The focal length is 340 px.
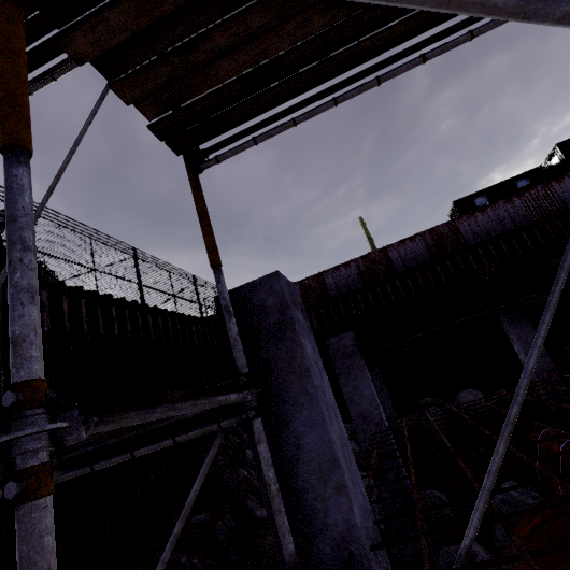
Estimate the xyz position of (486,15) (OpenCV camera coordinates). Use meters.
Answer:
(0.47, -0.63, 0.78)

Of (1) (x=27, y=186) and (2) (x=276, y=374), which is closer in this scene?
(1) (x=27, y=186)

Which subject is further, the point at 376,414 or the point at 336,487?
the point at 376,414

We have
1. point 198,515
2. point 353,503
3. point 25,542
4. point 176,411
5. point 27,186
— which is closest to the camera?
point 25,542

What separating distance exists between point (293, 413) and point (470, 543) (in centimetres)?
124

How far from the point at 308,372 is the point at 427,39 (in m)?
2.64

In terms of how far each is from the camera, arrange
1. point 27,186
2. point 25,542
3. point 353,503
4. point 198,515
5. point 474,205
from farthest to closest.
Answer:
point 474,205 > point 198,515 > point 353,503 > point 27,186 > point 25,542

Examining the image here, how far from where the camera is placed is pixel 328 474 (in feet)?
7.78

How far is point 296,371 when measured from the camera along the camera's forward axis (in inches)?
102

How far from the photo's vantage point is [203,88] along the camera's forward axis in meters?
2.41

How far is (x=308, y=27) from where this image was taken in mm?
2213

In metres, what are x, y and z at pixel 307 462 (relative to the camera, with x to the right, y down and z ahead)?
(0.16, 1.24, 2.43)

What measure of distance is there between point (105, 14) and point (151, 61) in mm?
377

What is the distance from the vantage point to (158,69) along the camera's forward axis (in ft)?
7.26

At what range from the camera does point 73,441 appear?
3.33 ft

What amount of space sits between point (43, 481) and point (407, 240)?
20.4 meters

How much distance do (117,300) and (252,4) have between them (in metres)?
9.47

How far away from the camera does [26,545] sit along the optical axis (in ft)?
2.77

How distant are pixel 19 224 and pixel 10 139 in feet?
1.15

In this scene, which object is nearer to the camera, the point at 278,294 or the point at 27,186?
the point at 27,186

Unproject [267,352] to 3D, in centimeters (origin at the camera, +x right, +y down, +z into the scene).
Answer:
(-13, 52, 269)

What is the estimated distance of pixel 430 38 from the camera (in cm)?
251

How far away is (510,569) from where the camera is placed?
2893 millimetres
